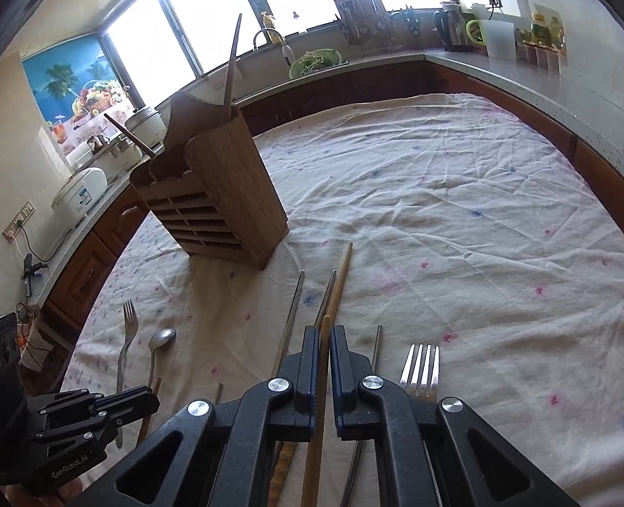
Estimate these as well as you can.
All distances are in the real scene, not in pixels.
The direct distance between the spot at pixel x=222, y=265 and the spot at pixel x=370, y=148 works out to 0.26 meters.
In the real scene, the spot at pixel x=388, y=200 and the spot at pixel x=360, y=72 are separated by 1.02 meters, point to point.
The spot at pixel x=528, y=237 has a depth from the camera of 0.16 meters.
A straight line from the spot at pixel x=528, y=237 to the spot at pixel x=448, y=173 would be 0.12 meters long.
